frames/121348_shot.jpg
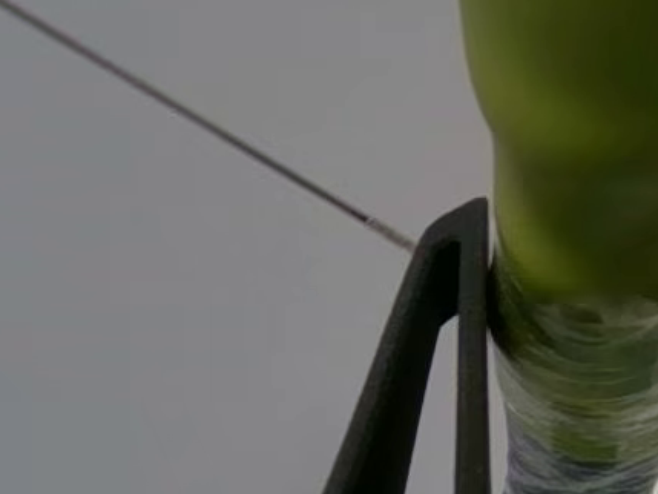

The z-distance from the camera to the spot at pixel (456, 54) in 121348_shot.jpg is 0.492 m.
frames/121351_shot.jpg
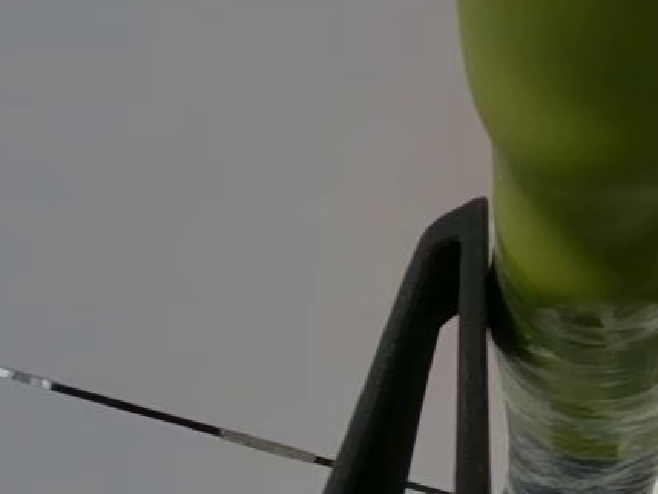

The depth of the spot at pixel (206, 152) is 0.484 m.
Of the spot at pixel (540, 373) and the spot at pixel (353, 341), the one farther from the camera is the spot at pixel (353, 341).
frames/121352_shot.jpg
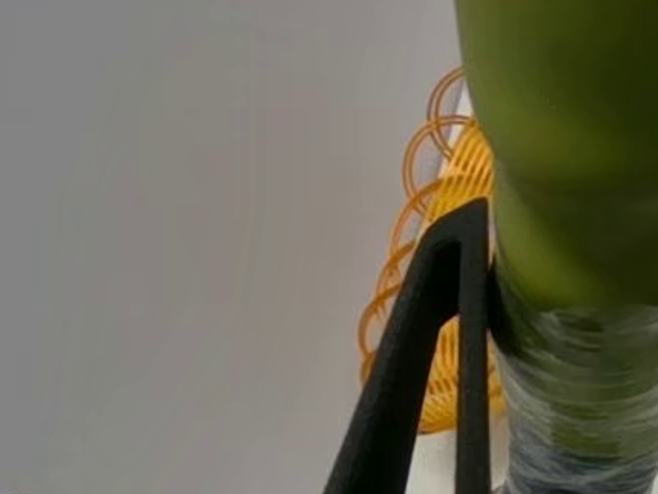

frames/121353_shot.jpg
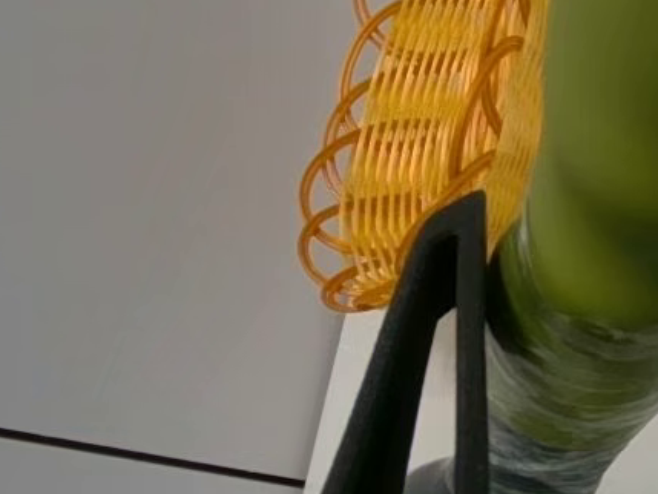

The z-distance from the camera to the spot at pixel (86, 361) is 0.411 m.
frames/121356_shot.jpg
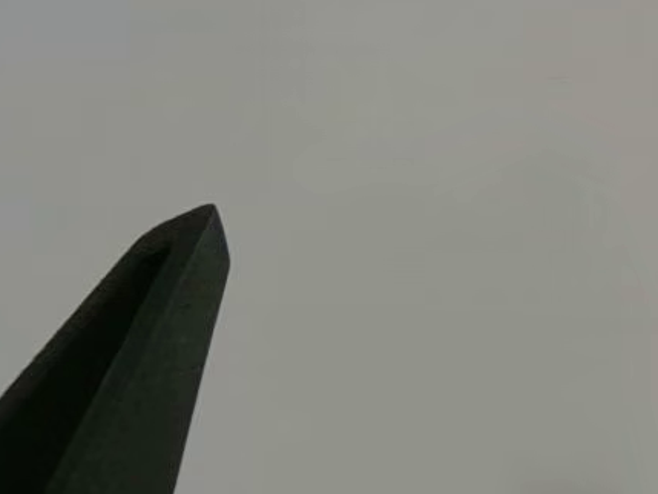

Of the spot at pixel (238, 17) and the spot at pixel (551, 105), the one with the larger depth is the spot at pixel (238, 17).
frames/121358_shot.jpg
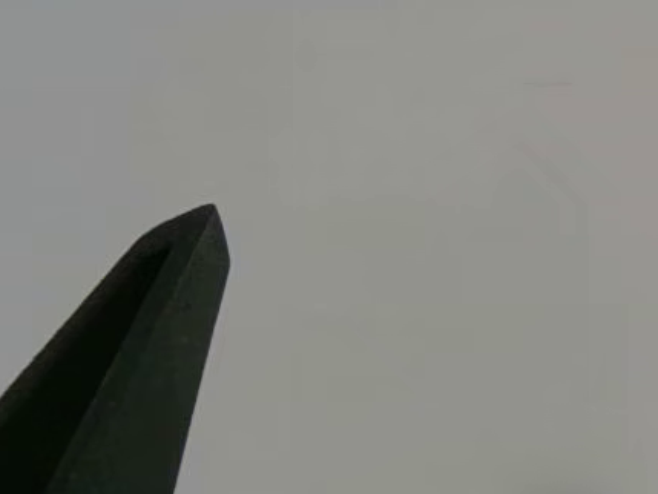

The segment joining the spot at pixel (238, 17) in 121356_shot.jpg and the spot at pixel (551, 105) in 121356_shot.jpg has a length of 0.128 m.
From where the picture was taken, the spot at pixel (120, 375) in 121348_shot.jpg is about 0.434 m away.
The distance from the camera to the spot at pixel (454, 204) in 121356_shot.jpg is 0.282 m.
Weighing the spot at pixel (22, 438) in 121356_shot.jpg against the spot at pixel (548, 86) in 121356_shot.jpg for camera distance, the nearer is the spot at pixel (22, 438) in 121356_shot.jpg.
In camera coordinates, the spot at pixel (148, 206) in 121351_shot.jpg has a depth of 0.472 m.
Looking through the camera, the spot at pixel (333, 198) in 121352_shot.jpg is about 0.544 m away.
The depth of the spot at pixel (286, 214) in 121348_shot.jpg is 0.460 m.
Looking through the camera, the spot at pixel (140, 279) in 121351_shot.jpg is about 0.467 m away.
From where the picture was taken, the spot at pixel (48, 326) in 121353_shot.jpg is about 0.407 m away.
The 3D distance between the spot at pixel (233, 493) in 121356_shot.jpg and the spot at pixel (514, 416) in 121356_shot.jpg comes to 0.063 m.
